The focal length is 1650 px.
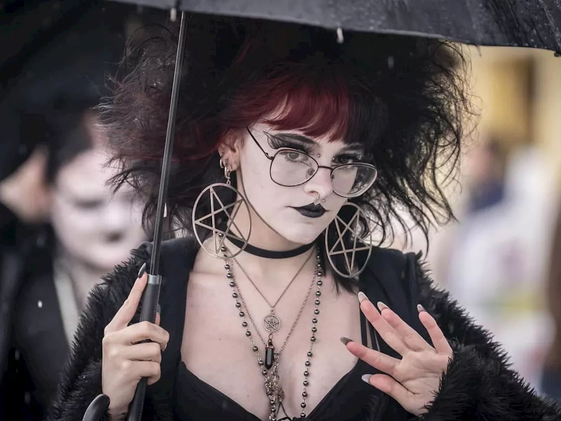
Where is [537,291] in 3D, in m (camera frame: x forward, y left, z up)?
(12.41, -1.93, -0.61)

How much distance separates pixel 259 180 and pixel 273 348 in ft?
1.38

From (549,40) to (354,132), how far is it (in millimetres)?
785

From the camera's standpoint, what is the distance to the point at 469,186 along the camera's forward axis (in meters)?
12.0

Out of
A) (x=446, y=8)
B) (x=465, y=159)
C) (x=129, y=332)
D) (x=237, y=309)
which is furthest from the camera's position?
(x=465, y=159)

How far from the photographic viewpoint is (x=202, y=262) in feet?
14.3

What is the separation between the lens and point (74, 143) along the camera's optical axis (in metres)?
6.95

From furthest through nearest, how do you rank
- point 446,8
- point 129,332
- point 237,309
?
point 237,309
point 129,332
point 446,8

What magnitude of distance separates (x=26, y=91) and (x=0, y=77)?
0.12 m

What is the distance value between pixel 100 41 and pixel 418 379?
340 cm

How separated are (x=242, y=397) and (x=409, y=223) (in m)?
3.60

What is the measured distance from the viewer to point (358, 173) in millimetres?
4085

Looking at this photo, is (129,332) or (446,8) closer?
(446,8)

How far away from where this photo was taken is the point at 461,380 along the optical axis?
384 centimetres

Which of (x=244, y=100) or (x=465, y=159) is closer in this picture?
(x=244, y=100)

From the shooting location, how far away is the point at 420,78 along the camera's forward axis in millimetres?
4257

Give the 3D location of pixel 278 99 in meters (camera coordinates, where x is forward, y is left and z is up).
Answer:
(3.95, 0.00, 0.26)

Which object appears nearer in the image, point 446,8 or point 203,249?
point 446,8

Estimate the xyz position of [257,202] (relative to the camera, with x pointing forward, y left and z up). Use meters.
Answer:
(4.07, 0.06, 0.02)

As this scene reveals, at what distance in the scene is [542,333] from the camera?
38.2ft

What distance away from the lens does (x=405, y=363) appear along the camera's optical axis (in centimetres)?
385

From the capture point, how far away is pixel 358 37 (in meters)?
3.99

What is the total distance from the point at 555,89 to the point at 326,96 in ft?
39.2
